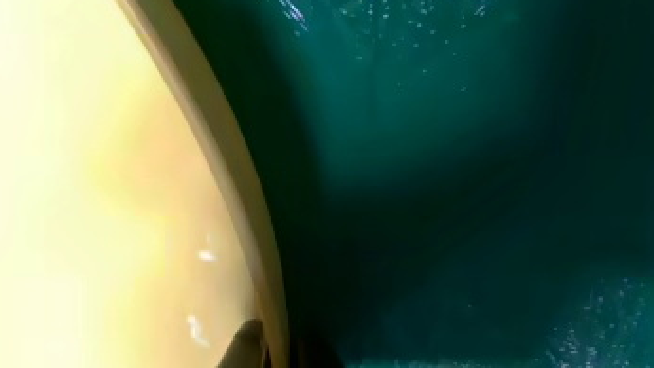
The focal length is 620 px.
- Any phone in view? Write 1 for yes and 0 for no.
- 0
- Is a plate in the frame? Write 1 for yes and 0 for no.
- 1
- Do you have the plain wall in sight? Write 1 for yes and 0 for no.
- 0
